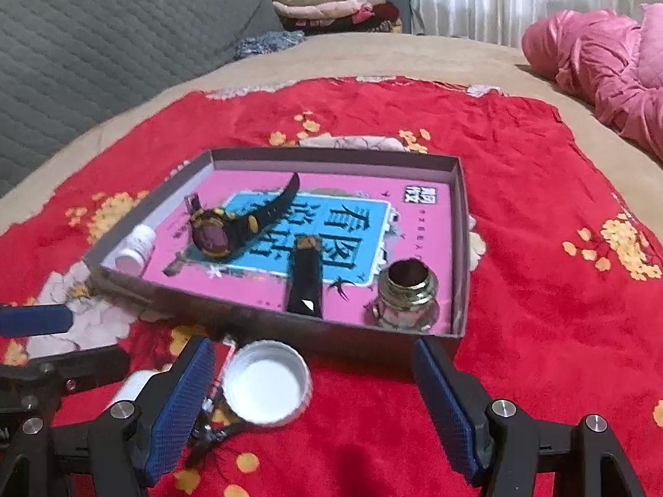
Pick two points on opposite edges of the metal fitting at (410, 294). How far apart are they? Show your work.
Physical span ≈ 3.5 cm
Edge pixels: (377, 292), (436, 297)
Apparent span = sqrt((436 - 377)^2 + (297 - 292)^2) = 59 px
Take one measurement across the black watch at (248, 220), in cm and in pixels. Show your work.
Physical span ≈ 8.8 cm
Edge pixels: (190, 234), (286, 211)
Apparent span = sqrt((286 - 190)^2 + (234 - 211)^2) = 99 px
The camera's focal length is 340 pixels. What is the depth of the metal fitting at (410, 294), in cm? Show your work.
Depth = focal length * physical span / apparent span = 340 * 3.5 / 59 = 20.2 cm
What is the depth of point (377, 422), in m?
0.167
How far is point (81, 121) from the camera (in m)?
0.691
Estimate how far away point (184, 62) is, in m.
1.018
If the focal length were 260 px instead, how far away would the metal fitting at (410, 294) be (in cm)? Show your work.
Depth = focal length * physical span / apparent span = 260 * 3.5 / 59 = 15.4 cm
